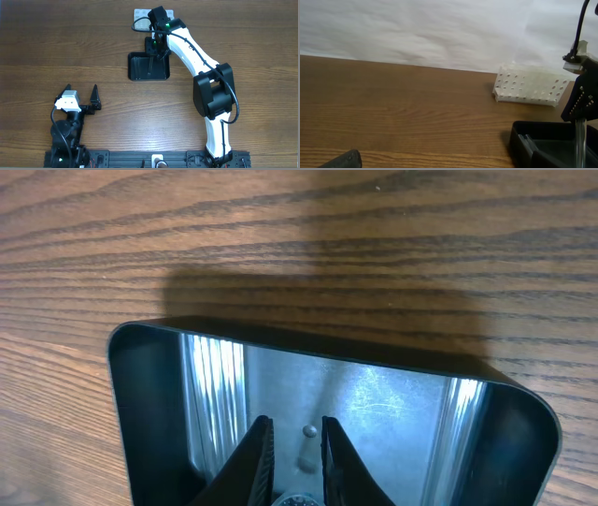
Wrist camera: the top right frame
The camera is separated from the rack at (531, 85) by 46 cm.
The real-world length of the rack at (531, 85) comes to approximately 19 cm.
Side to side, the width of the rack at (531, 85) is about 10 cm.
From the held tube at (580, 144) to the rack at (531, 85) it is 21 cm.
